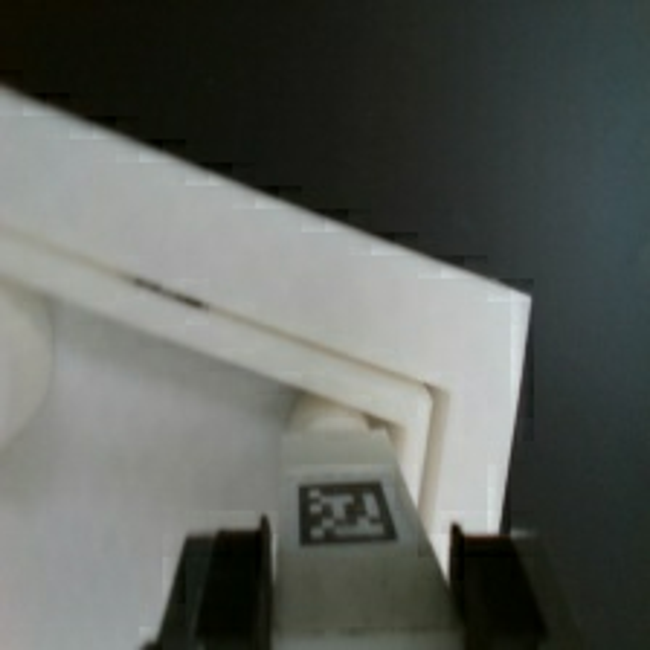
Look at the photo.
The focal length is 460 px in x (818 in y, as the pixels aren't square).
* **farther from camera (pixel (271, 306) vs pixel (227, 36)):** Pixel (227, 36)
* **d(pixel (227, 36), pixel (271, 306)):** 5.8 centimeters
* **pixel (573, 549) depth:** 17.2 centimeters
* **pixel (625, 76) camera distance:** 15.8 centimeters
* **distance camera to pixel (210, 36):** 15.3 centimeters
